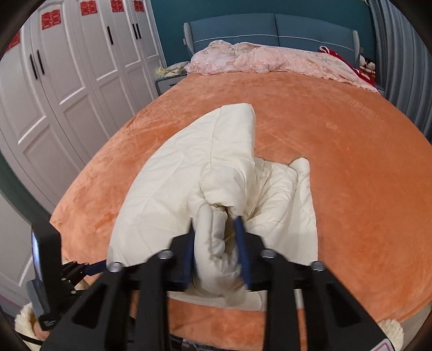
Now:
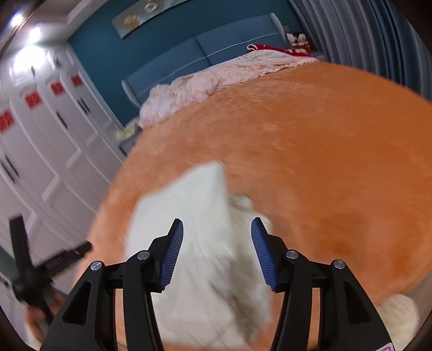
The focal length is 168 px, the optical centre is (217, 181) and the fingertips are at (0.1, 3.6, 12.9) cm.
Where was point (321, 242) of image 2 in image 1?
[362, 246]
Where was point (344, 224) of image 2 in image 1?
[379, 239]
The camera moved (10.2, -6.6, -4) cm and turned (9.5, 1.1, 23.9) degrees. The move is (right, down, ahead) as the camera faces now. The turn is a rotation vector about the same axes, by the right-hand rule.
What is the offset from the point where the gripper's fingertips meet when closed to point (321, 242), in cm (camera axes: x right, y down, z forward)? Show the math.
Match in image 1: (362, 246)
Lens distortion: too large to triangulate
Depth by eye ≈ 21.6 cm
Right of the camera ≈ 16.6 cm
Down from the camera ≈ 9.6 cm
From the fingertips = (right, down, depth) - fingertips = (16.6, 9.6, 21.6) - (0.1, 3.6, 12.9) = (16.5, 6.0, 8.7) cm
Between the fingers? no
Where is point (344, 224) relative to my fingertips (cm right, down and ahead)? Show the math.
Match in image 1: (379, 239)
Lens distortion: too large to triangulate
Depth by eye ≈ 21.3 cm
Right of the camera ≈ 21.1 cm
Down from the camera ≈ 7.1 cm
From the fingertips = (right, down, depth) - fingertips = (21.1, 7.1, 21.3) - (0.1, 3.6, 12.9) = (21.0, 3.5, 8.4) cm
Between the fingers? no
